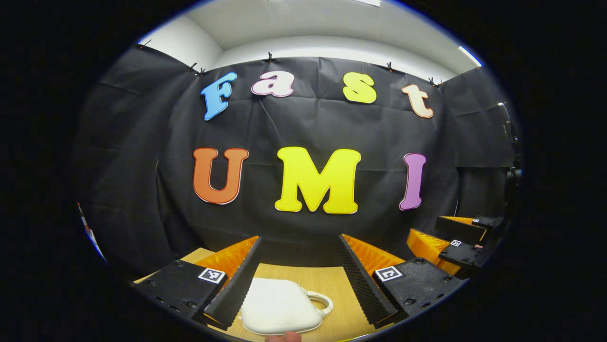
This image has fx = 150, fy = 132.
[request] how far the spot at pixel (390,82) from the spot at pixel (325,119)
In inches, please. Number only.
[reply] 21.5
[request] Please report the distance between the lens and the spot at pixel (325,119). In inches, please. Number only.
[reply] 23.4
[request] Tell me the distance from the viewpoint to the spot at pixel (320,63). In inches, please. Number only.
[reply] 24.6
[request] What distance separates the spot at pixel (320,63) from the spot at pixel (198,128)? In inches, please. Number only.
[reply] 29.8
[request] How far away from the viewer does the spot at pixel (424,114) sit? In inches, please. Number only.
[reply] 23.2
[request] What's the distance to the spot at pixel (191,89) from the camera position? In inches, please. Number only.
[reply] 23.8
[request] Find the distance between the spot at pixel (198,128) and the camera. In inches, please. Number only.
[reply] 23.5
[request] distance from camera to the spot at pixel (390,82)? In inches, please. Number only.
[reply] 24.4
